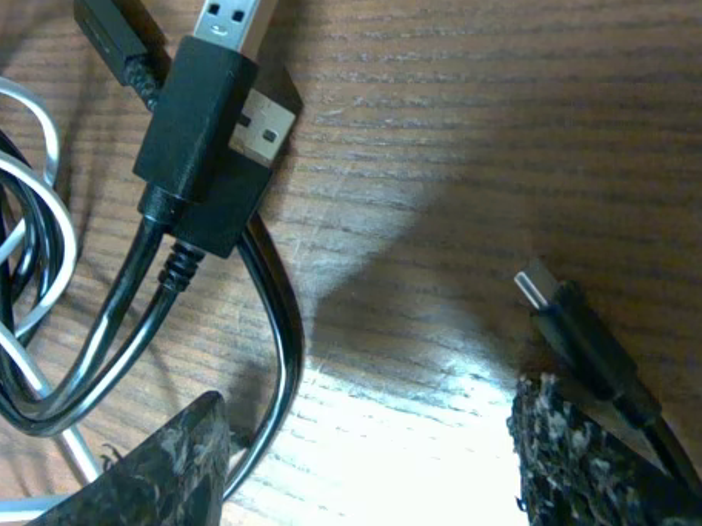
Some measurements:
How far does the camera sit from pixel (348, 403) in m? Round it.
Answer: 0.11 m
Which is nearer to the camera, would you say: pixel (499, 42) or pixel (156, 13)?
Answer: pixel (499, 42)
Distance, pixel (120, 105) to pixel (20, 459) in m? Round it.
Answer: 0.13 m
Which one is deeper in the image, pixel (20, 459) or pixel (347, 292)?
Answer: pixel (20, 459)
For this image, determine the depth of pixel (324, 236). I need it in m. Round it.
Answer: 0.11 m
